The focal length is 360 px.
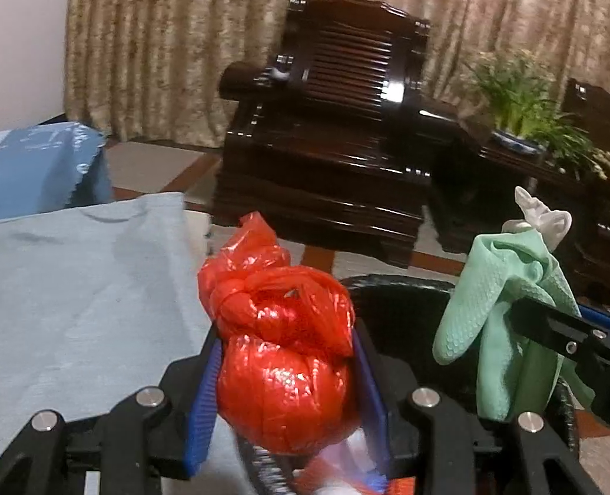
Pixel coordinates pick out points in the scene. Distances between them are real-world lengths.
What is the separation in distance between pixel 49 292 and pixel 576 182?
1.833 meters

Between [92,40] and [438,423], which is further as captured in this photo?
[92,40]

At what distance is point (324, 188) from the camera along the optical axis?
1.301 meters

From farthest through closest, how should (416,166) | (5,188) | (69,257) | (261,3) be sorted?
(261,3) > (416,166) > (5,188) > (69,257)

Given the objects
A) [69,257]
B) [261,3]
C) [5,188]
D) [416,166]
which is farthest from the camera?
[261,3]

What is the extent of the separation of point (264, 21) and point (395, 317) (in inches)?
73.86

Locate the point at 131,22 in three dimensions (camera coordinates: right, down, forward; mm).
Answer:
(-1062, -1395, 1734)

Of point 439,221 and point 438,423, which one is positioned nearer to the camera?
point 438,423

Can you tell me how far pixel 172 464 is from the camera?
6.1cm

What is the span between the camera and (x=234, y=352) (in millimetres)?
99

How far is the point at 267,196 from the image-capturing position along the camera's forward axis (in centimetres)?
134.2

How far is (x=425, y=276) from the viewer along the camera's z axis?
136.4cm

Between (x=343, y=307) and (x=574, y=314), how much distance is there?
10.8cm

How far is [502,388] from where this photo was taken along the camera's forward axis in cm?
14.4

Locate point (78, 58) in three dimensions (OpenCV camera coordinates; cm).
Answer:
(-154.1, -129.8, 187.1)

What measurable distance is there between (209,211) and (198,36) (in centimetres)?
113.6

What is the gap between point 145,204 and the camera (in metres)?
0.465

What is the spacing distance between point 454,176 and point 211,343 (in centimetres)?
170.9

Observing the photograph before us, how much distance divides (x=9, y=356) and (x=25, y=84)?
2264 mm

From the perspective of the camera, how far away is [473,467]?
5.4 cm

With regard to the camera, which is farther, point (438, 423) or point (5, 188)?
point (5, 188)

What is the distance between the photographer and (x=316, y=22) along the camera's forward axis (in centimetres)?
154.6

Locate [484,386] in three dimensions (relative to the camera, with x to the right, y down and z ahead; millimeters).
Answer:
(85, 65, 146)
